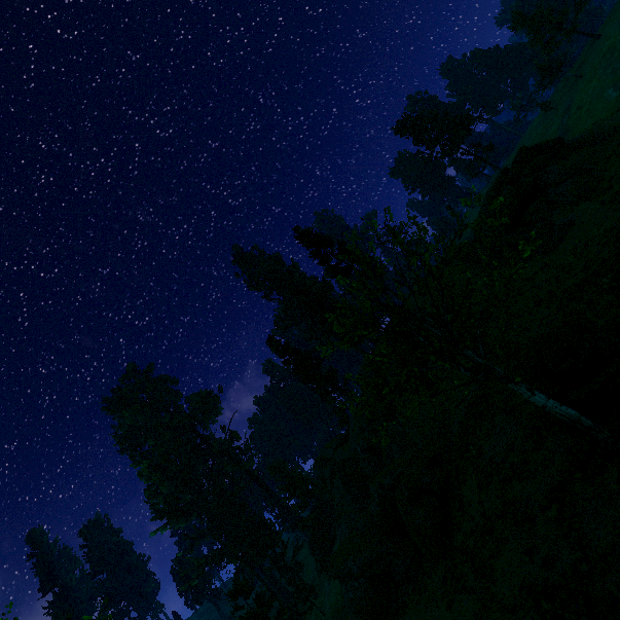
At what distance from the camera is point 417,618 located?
1761 centimetres

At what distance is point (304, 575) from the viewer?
68641 mm

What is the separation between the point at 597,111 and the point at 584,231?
33.6 meters

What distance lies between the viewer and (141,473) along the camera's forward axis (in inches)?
2864

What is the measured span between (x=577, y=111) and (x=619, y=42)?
7.45 meters

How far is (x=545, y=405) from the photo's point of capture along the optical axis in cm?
987

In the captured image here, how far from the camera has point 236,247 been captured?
7056cm

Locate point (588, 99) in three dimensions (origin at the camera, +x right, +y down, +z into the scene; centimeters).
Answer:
(3642, -2753, 4284)

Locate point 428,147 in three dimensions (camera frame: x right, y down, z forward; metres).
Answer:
(19.15, -26.27, 53.42)

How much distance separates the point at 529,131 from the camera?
66555 millimetres

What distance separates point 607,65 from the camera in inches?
1598

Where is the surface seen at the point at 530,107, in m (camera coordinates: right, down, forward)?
(52.51, -48.30, 78.46)

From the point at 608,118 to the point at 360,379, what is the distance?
31049 millimetres

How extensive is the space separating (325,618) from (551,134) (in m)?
75.5

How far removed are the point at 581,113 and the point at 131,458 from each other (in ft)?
339

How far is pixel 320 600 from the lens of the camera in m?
50.8

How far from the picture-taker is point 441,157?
172ft
